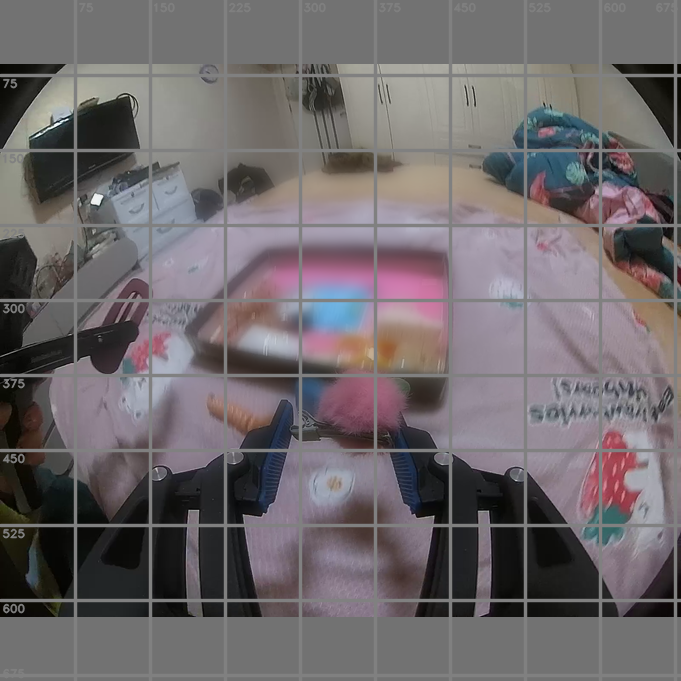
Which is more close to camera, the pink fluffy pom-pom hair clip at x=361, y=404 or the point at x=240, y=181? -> The pink fluffy pom-pom hair clip at x=361, y=404
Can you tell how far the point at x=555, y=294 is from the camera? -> 0.266 m
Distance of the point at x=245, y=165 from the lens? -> 1.902 m
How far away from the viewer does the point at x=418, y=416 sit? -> 0.209 m
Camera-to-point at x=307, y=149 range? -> 2.657 m
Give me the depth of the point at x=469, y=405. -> 0.204 m
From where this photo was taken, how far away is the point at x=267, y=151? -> 2.317 m
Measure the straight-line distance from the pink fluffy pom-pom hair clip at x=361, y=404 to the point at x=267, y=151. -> 3.239 m
